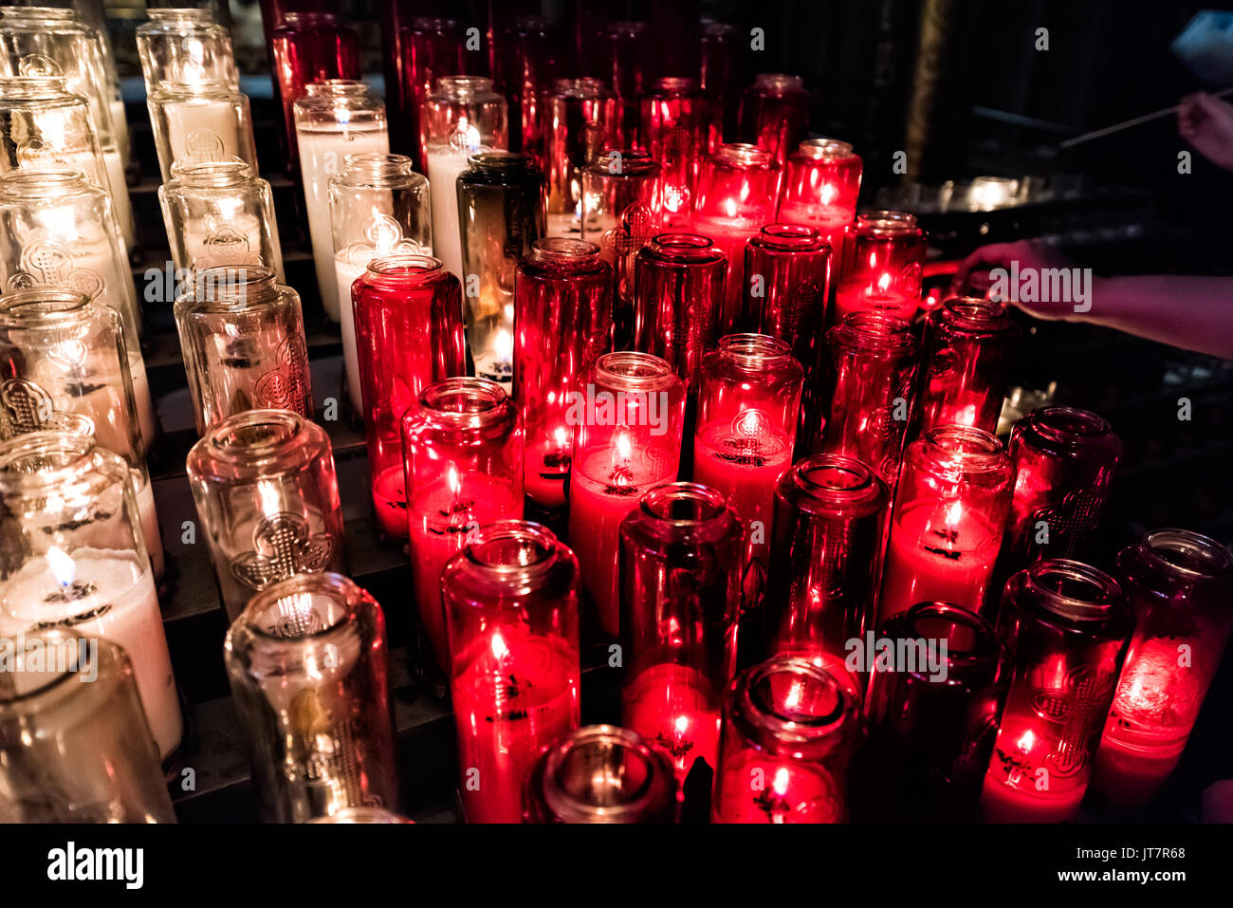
<question>Can you tell me whether the white candle wax located at [316, 193] or the point at [272, 487] is closer to the camera?</question>
<answer>The point at [272, 487].</answer>
<question>Tell me the distance from the camera to the red candle wax located at [450, 535].</question>
<answer>687 mm.</answer>
<question>What's the depth of the point at [360, 230] in this frame?</question>
<answer>844 mm.</answer>
